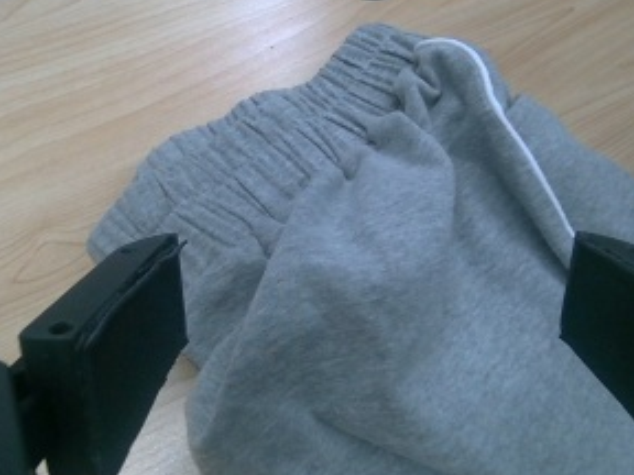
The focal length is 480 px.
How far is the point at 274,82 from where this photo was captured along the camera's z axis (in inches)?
10.32

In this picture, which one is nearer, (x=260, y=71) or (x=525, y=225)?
(x=525, y=225)

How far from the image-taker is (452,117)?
0.183 metres

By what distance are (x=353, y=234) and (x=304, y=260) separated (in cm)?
1.9

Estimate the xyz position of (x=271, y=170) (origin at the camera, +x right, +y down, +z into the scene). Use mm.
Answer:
(-17, -25, 178)

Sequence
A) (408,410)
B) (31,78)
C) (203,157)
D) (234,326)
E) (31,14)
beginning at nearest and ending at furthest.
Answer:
1. (408,410)
2. (234,326)
3. (203,157)
4. (31,78)
5. (31,14)

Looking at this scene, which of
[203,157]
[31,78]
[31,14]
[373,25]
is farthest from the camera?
[31,14]

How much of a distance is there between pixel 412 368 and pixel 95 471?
0.090 m

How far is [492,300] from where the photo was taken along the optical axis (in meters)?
0.176

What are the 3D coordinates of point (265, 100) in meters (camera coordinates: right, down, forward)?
(-0.022, -0.059, 0.206)

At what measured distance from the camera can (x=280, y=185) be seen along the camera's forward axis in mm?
175

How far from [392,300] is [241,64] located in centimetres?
19.1

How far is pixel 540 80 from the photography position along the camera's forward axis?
0.286 meters

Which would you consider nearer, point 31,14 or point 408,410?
point 408,410

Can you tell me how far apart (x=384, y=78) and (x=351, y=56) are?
0.86 inches

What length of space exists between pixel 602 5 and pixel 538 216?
0.846 ft

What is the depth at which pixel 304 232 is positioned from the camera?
14.0cm

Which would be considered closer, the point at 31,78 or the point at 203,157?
the point at 203,157

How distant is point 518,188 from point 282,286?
0.101 meters

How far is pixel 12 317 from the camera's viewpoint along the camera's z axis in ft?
0.597

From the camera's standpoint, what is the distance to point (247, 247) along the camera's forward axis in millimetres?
161

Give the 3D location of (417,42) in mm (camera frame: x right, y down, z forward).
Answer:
(44, -86, 208)

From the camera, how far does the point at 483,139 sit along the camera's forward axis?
0.177 metres
